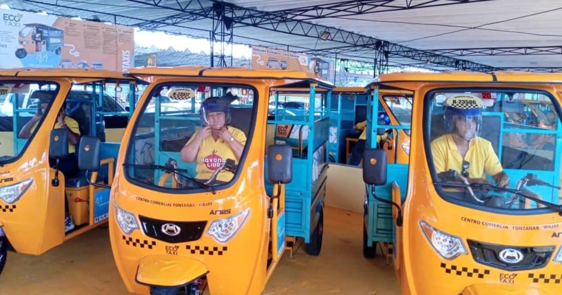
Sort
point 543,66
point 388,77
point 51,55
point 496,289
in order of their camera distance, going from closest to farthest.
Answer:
1. point 496,289
2. point 388,77
3. point 51,55
4. point 543,66

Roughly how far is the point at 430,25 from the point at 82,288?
1199cm

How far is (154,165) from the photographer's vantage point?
114 inches

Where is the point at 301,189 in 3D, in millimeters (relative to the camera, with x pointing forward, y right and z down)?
(3588, 169, 347)

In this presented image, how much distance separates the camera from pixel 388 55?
20.2m

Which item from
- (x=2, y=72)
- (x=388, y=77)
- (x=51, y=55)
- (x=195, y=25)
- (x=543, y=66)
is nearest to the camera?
(x=388, y=77)

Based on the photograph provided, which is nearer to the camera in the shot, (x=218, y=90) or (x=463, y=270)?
(x=463, y=270)

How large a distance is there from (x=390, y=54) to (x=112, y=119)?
15980 mm

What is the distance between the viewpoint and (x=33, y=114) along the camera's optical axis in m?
3.72

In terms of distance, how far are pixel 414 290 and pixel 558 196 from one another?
1097mm

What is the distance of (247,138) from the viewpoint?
288cm

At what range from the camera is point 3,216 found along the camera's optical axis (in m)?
3.39

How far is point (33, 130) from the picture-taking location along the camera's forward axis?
3547 mm

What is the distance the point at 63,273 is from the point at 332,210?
3.72 m

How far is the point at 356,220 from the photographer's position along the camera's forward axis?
596cm

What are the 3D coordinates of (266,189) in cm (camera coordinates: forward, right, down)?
(352, -12, 34)

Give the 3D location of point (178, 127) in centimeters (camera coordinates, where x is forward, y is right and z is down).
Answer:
(321, -76, -15)

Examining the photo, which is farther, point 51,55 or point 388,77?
point 51,55

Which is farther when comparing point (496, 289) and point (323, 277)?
point (323, 277)

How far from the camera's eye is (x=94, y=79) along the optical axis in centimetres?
384

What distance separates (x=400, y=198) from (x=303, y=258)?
1.54m

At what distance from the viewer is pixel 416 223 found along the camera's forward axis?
2.69 metres

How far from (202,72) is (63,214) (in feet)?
6.44
